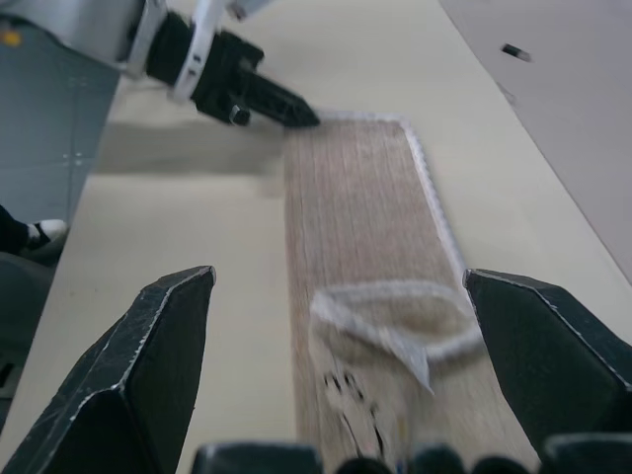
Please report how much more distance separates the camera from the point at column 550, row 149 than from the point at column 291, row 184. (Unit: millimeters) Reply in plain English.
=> The point at column 550, row 149 is farther by 68 mm.
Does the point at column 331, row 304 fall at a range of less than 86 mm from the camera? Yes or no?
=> No.
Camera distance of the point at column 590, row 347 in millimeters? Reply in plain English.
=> The camera is 62 mm from the point at column 590, row 347.
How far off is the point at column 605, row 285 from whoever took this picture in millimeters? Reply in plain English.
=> Its depth is about 264 mm.
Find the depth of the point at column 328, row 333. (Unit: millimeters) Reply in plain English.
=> 206 mm from the camera.
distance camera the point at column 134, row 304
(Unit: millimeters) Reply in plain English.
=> Roughly 72 mm.
